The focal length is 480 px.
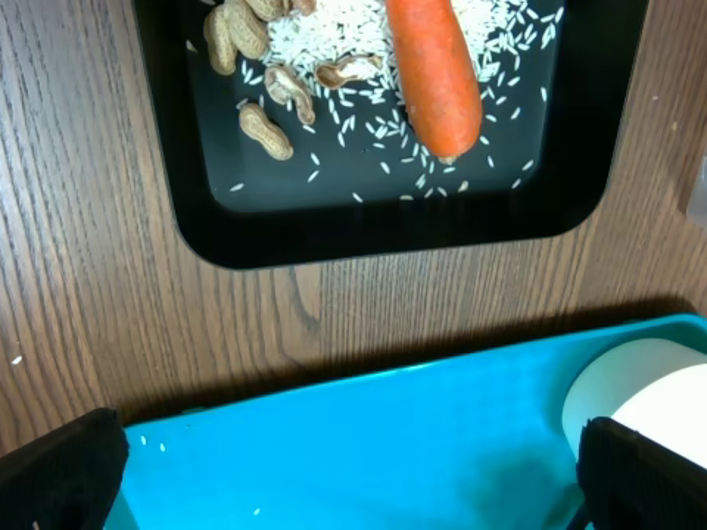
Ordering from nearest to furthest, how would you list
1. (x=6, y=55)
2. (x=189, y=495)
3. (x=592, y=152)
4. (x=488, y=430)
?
(x=6, y=55)
(x=592, y=152)
(x=189, y=495)
(x=488, y=430)

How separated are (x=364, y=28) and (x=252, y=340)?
165 millimetres

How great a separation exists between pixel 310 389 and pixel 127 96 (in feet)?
0.57

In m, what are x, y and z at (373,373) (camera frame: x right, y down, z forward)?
(0.011, 0.063, 0.277)

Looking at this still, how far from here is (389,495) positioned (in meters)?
0.34

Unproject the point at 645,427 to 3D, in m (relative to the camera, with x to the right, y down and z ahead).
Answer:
(0.177, 0.099, 0.286)

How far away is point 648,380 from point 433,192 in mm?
174

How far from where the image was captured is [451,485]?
34.7cm

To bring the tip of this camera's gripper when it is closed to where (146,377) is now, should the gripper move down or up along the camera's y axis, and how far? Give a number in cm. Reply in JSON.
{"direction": "down", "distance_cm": 2.8}

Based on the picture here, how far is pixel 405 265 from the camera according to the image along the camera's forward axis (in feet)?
0.85

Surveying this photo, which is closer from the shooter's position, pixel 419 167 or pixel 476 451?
pixel 419 167

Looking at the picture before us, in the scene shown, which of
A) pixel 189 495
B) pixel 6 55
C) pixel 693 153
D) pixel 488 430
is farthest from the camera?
pixel 488 430

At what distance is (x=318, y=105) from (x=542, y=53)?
0.11 metres

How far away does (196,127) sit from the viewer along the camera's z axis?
0.20 m

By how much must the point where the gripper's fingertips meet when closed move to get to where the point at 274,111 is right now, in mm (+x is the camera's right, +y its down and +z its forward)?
(-33, -101, 113)

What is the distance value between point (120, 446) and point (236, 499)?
248 millimetres

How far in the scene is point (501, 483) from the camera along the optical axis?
35.7cm

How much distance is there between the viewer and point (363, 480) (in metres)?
0.33

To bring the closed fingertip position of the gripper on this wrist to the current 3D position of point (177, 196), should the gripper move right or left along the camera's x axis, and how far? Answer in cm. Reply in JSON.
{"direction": "left", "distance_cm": 6.8}

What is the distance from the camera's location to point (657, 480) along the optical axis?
7.2cm

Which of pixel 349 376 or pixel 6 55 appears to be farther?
pixel 349 376

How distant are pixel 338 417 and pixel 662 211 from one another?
228 mm

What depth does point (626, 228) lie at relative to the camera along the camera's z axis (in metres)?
0.28

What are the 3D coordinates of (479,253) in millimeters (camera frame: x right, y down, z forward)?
(70, -6, 266)

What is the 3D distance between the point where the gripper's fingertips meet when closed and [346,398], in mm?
200

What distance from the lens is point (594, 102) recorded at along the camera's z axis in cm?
21.0

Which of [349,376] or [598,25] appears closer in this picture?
[598,25]
